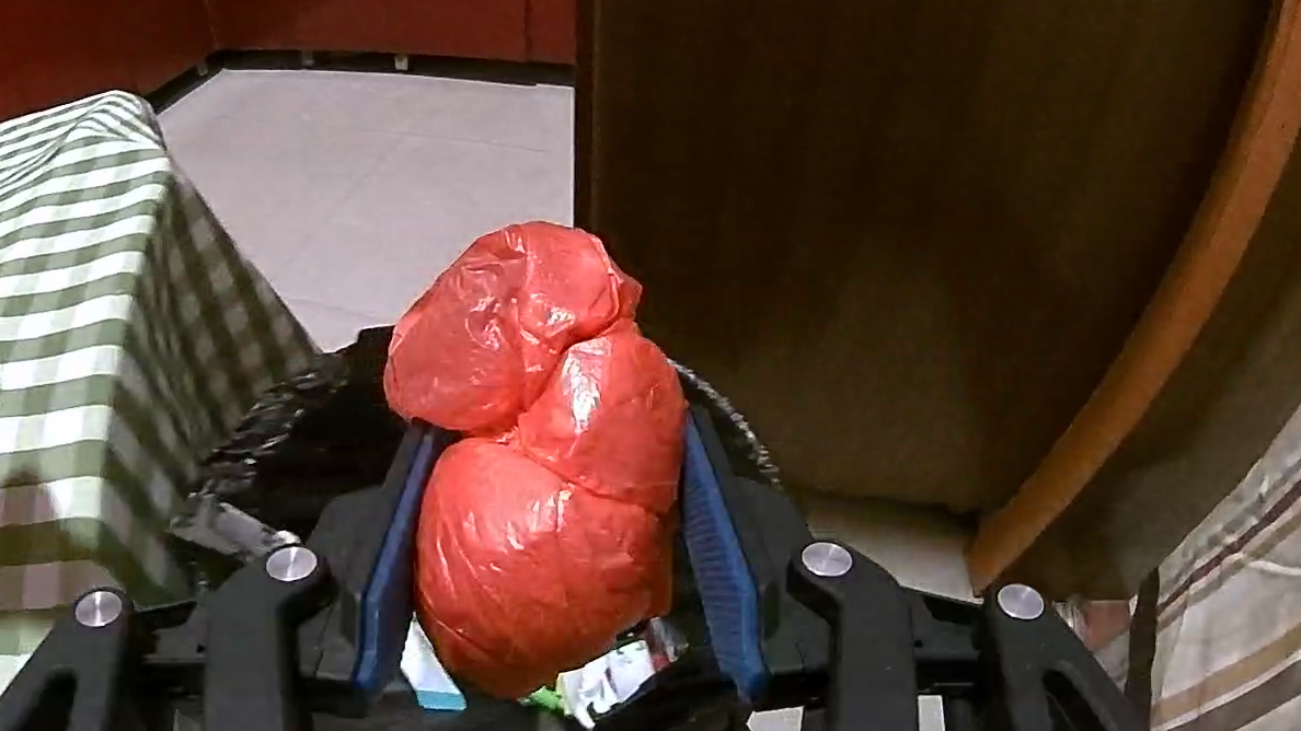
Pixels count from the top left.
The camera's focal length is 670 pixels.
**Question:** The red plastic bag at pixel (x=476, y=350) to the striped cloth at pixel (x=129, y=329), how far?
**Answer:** About 172 millimetres, straight-line.

